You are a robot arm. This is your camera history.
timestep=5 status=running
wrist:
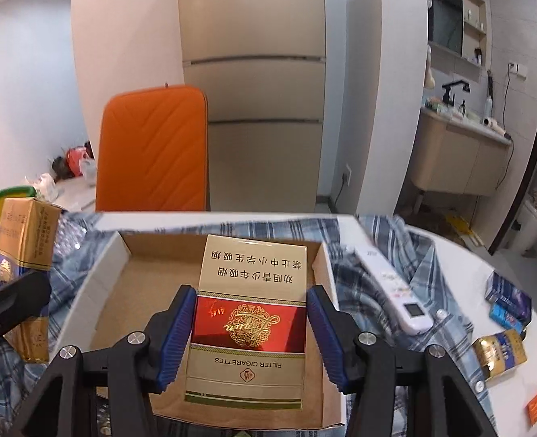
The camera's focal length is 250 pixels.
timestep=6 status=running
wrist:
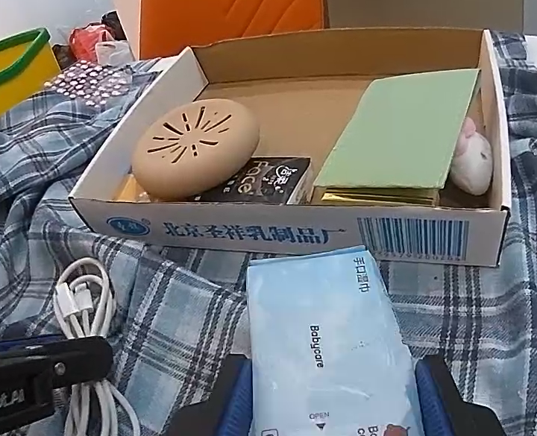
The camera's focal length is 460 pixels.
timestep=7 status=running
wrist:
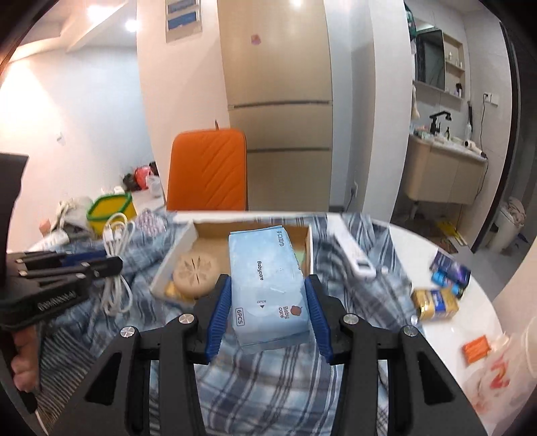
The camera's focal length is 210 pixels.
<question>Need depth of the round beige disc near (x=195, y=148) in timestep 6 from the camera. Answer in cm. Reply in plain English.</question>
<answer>26.3 centimeters.</answer>
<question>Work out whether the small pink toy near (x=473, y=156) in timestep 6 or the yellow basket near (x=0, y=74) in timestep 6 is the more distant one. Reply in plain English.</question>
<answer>That's the yellow basket.</answer>
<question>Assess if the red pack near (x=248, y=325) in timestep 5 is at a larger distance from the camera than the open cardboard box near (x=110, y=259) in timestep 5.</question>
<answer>no</answer>
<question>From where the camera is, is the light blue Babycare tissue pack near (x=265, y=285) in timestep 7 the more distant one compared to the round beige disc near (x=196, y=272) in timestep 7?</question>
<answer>no</answer>
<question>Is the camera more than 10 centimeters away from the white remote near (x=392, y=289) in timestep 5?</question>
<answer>yes</answer>
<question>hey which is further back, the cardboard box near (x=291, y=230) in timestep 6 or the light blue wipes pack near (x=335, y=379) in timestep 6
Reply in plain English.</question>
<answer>The cardboard box, by depth.</answer>
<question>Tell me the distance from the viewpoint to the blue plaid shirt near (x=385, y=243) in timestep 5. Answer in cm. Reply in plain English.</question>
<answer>Its depth is about 30.9 centimeters.</answer>
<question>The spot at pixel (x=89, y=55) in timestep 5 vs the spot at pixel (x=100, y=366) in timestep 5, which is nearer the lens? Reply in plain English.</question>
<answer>Closer: the spot at pixel (x=100, y=366) in timestep 5</answer>
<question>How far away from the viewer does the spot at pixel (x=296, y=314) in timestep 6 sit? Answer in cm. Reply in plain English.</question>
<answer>Looks like 12.9 centimeters.</answer>
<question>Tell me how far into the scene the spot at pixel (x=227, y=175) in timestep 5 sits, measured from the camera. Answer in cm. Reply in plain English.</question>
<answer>It's 101.3 centimeters away.</answer>
